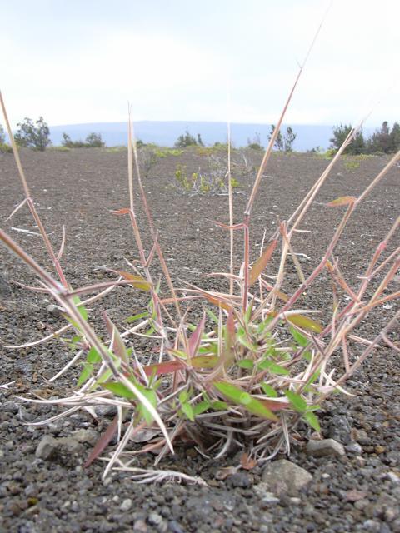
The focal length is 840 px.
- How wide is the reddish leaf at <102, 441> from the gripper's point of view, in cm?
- 0.9 cm.
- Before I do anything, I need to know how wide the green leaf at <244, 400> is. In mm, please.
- 11 mm.
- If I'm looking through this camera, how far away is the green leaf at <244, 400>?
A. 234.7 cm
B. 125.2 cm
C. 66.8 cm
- C. 66.8 cm
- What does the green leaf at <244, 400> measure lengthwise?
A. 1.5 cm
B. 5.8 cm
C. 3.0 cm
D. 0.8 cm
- B. 5.8 cm
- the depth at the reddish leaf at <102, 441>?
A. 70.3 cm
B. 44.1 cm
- A. 70.3 cm
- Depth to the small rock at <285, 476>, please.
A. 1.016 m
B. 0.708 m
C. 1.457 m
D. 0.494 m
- B. 0.708 m
